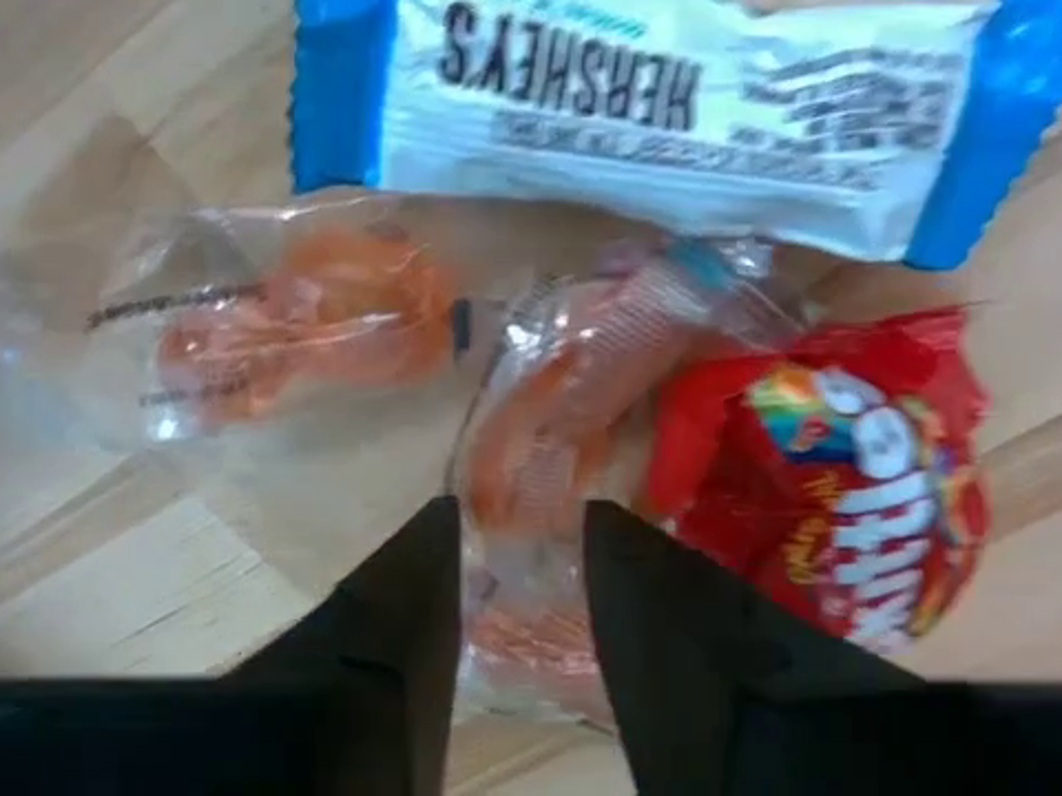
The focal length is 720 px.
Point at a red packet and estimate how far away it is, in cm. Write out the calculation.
Position in the image: (815, 478)
Opposite edges: (662, 516), (976, 472)
Size in pixels = sqrt((976 - 662)^2 + (516 - 472)^2) = 317 px
True size ≈ 4.2 cm
Depth = focal length * true size / size in pixels = 720 * 4.2 / 317 = 9.5 cm
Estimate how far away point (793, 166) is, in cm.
8.4
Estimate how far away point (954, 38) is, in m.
0.081
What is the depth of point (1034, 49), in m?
0.081
